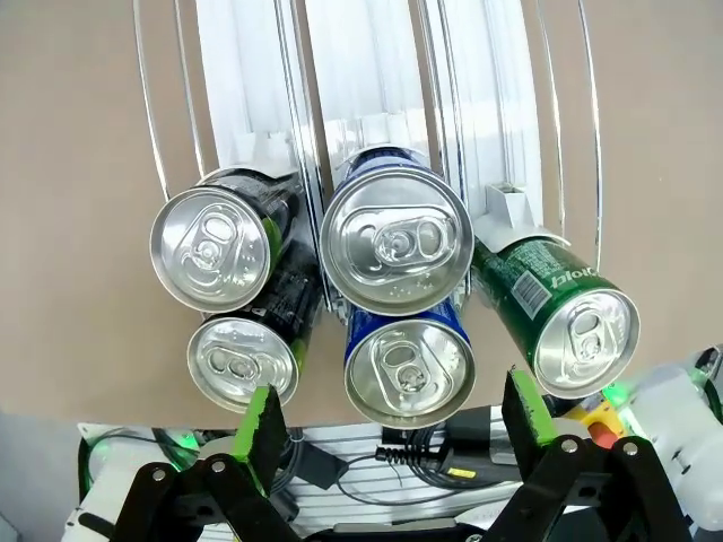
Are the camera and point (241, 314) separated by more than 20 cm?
nope
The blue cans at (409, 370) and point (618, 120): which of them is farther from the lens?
point (618, 120)
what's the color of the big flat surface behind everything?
it's a plain tan or beige surface.
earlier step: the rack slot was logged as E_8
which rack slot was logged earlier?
the rack slot logged earlier was E_8.
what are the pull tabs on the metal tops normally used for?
they're used to pop open the can so you can drink from it.
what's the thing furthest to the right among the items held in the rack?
it's a green drink can with a barcode on its side.
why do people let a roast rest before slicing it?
resting helps the meat hold on to its juices when you cut it.
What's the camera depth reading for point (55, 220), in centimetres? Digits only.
27.9
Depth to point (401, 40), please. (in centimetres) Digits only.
22.7
